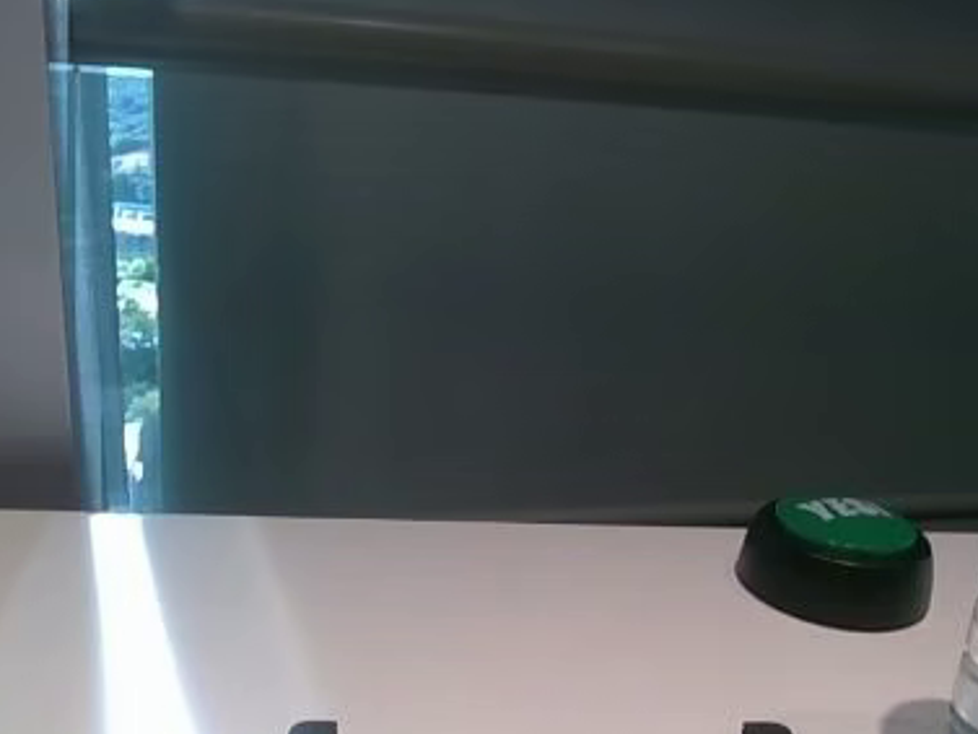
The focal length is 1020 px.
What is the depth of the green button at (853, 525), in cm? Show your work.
Physical span: about 6.1 cm
Endpoints: (778, 513), (916, 536)
Span in the image = sqrt((916 - 778)^2 + (536 - 513)^2) = 140 px
Distance from the camera = focal length * physical span / span in the image = 1020 * 6.1 / 140 = 44.4 cm
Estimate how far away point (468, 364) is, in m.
0.995
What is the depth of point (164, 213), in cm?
88.9
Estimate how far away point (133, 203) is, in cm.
88.2
